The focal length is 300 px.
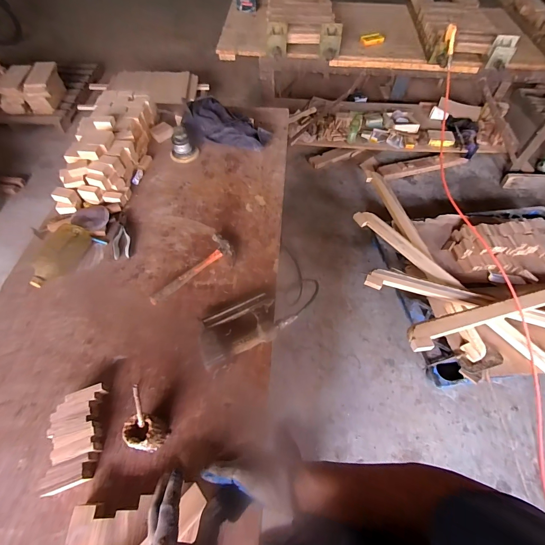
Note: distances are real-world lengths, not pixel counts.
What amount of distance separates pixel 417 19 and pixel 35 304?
2353mm

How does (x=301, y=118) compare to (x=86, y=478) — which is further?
(x=301, y=118)

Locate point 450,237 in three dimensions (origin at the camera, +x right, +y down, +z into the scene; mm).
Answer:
(1036, -205, 1750)

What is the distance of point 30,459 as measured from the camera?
667 mm

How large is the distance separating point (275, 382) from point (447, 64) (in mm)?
1851

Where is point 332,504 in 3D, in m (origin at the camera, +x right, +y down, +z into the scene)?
(0.074, 0.290, 0.376)

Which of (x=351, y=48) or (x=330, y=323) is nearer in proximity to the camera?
(x=330, y=323)

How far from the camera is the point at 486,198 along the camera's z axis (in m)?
2.25

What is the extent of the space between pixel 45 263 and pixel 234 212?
23.27 inches

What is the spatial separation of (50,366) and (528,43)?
270.3cm

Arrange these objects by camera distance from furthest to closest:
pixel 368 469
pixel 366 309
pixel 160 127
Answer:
1. pixel 366 309
2. pixel 160 127
3. pixel 368 469

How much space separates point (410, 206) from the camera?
2.15 metres

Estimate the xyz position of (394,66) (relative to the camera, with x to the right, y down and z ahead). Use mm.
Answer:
(673, -1138, 1661)

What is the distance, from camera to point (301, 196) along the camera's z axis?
2.04m

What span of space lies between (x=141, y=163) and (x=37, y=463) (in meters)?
0.99

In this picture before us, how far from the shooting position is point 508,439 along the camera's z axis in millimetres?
1324

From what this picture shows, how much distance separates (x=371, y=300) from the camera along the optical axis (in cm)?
168.5

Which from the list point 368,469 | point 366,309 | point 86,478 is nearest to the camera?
point 368,469

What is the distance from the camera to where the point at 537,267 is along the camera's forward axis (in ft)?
5.32

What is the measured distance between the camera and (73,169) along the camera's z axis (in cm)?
102.0

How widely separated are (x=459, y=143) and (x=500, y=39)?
78.7 centimetres

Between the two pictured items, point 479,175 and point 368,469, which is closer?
point 368,469

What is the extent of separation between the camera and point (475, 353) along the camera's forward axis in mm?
1379
